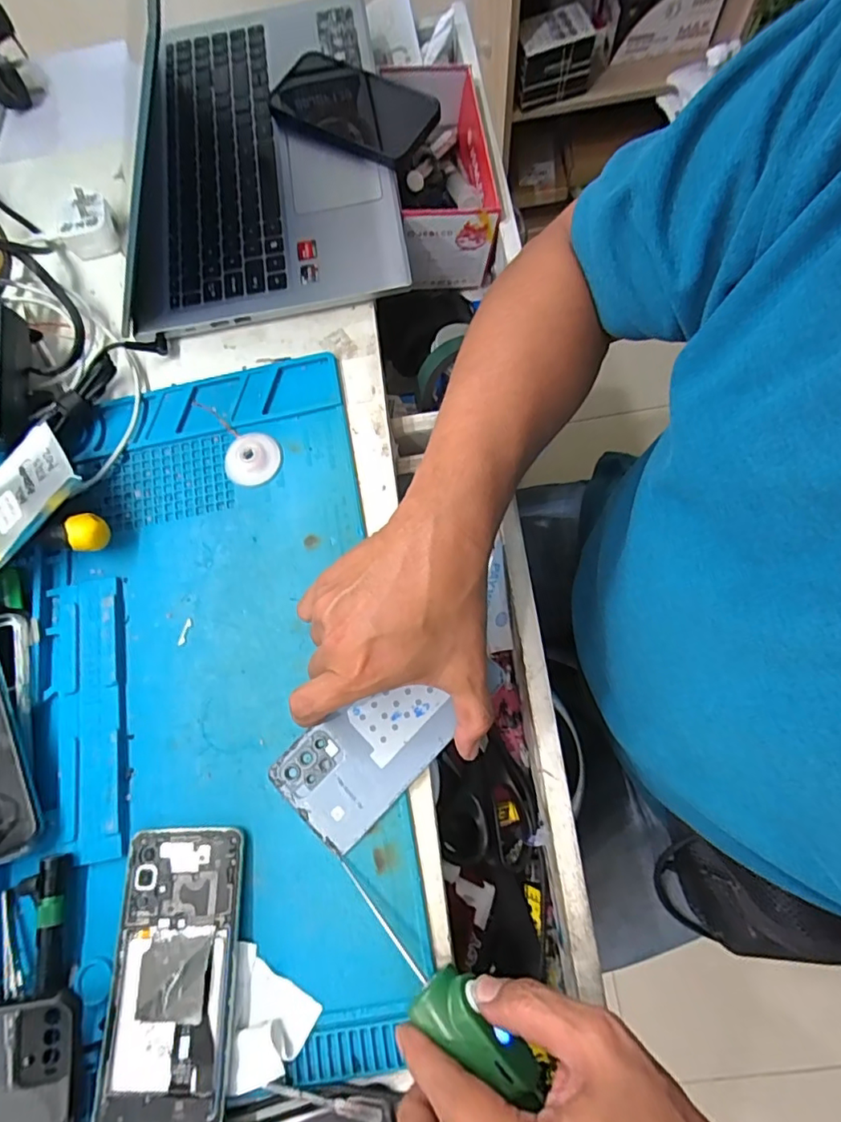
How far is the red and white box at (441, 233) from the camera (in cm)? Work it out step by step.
Edge pixels: (432, 67), (461, 290)
Actual span: about 22.2 cm
Span in the image = sqrt((461 - 432)^2 + (290 - 67)^2) = 225 px
Focal length: about 540 px
Distance = focal length * actual span / span in the image = 540 * 22.2 / 225 = 53.3 cm
